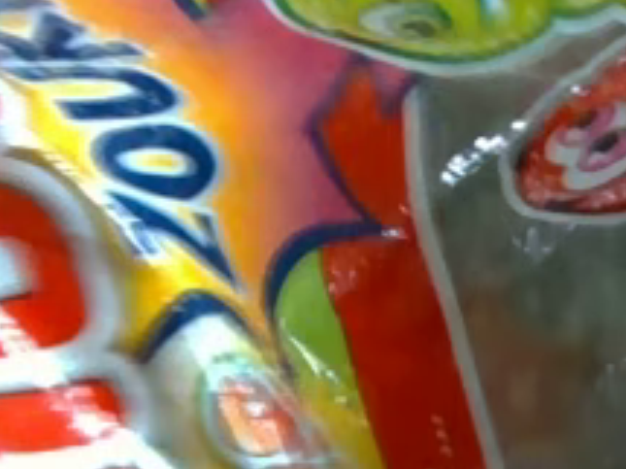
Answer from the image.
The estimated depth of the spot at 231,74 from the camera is 0.078 m.
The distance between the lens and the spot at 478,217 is 0.078 m.
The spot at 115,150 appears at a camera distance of 0.082 m.
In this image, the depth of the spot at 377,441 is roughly 0.084 m.
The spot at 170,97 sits 0.079 m from the camera.
